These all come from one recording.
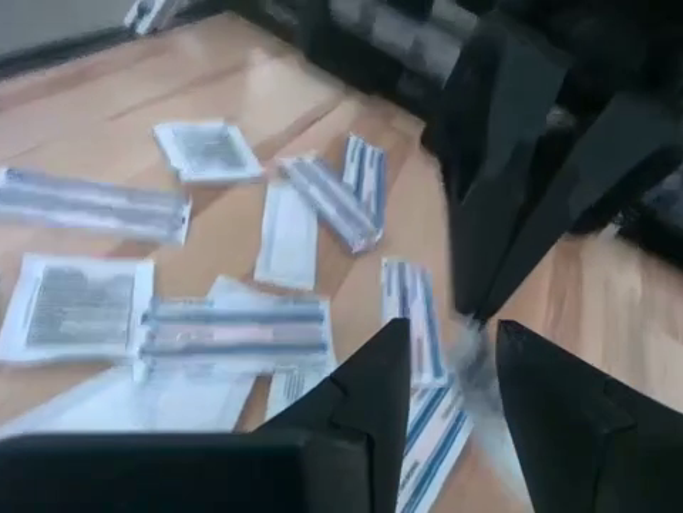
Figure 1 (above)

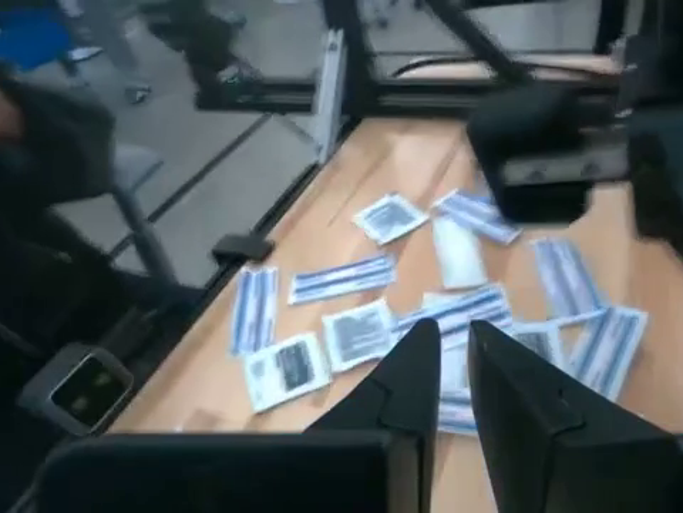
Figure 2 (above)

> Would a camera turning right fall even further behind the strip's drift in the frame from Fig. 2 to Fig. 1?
Yes.
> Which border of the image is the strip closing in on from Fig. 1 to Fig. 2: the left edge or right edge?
Right edge.
